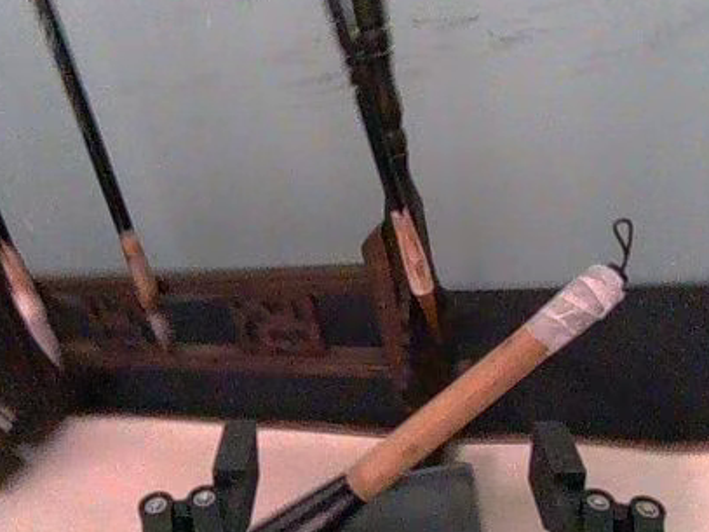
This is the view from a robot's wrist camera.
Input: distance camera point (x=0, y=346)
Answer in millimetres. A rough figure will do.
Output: 397 mm
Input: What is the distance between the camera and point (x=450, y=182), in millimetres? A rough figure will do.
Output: 449 mm
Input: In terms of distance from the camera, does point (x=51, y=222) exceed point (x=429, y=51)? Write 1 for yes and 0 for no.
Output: 1
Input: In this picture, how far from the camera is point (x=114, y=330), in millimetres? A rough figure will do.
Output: 380 mm
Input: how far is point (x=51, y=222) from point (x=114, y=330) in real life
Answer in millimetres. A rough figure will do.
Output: 254 mm
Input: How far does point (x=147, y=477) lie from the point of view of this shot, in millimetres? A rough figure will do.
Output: 379 mm
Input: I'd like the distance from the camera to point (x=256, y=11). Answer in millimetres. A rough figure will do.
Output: 432 mm
